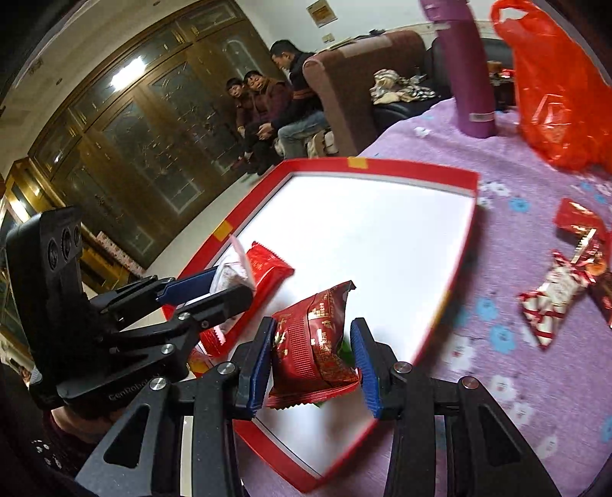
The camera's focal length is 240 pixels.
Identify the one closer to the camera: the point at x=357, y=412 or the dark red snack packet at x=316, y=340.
the dark red snack packet at x=316, y=340

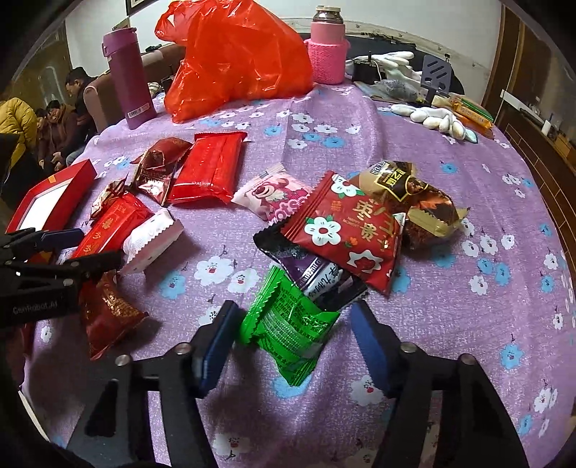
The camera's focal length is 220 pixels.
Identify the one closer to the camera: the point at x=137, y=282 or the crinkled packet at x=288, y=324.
the crinkled packet at x=288, y=324

